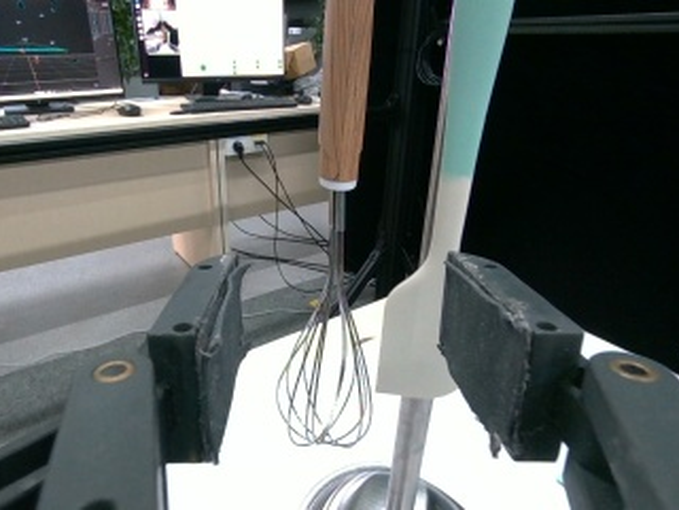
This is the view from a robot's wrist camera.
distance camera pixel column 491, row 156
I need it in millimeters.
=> 1395 mm
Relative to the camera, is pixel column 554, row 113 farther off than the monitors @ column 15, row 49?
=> no
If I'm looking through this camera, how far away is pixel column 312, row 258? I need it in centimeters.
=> 230.3 cm
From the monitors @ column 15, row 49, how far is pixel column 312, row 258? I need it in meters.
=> 1.461 m
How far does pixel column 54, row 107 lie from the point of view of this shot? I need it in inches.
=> 65.1 in
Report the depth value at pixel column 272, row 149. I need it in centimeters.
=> 180.4 cm
